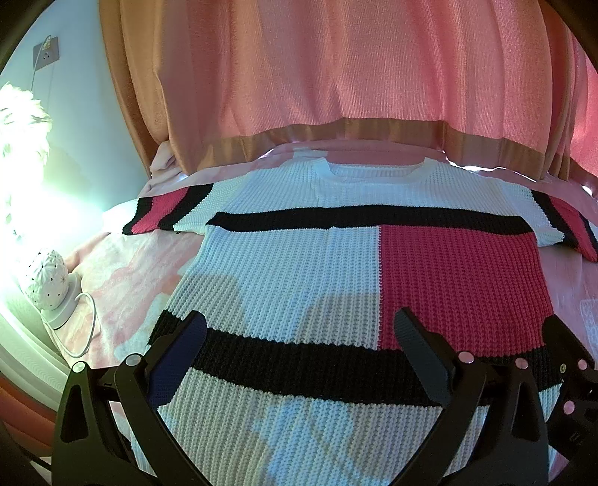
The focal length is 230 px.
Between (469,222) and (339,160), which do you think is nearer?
(469,222)

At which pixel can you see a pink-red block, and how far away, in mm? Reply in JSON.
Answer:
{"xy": [461, 286], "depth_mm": 189}

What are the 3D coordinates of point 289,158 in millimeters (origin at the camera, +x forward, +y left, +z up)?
(492, 19, 191)

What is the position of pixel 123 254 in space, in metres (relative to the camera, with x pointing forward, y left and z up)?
(0.349, 0.336, -0.021)

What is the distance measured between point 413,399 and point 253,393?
0.417 ft

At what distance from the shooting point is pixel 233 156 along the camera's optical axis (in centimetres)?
50.1

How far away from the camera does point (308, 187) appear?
1.199ft

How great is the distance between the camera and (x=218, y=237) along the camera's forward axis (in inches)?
12.21

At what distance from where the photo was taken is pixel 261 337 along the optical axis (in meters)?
0.198

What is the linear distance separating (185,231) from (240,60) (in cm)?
34.6

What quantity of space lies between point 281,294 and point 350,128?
1.269 feet

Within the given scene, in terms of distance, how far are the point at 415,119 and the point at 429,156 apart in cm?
8.4

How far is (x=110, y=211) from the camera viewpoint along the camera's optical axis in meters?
0.459

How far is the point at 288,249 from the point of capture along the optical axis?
0.278m

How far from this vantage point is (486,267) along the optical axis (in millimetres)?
197

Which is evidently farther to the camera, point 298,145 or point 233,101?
point 298,145

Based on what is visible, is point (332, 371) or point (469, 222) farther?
point (469, 222)

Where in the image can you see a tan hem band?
(355, 129)

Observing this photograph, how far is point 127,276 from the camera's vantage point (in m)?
0.301
